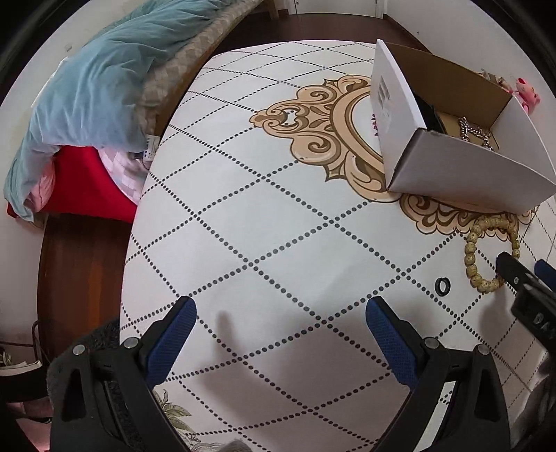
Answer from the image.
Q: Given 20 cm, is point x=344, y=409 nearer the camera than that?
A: yes
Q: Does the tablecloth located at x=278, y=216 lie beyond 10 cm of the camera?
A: yes
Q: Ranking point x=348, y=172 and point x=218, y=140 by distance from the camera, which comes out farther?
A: point x=218, y=140
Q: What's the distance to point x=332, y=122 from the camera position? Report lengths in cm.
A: around 17.0 cm
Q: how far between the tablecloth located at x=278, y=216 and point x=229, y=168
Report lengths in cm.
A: around 6.3 cm
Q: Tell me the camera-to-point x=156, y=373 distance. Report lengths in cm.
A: around 6.0 cm
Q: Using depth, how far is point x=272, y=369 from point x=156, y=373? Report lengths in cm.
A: around 8.4 cm
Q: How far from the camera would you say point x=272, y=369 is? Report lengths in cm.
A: around 12.3 cm
